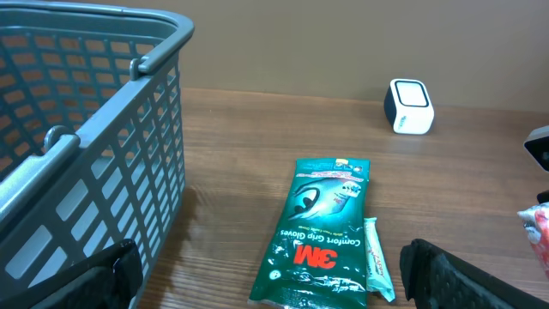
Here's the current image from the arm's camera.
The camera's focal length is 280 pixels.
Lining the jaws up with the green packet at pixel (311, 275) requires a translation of 5 centimetres right and 22 centimetres down.
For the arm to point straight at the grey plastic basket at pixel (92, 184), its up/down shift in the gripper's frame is 3 centimetres down.
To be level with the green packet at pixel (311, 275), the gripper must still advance 18 centimetres.
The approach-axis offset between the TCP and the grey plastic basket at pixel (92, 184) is 10 centimetres.
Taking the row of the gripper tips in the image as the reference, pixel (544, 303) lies below it.
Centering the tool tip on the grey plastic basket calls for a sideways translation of 13 centimetres left.
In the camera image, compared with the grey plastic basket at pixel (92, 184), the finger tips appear lower.
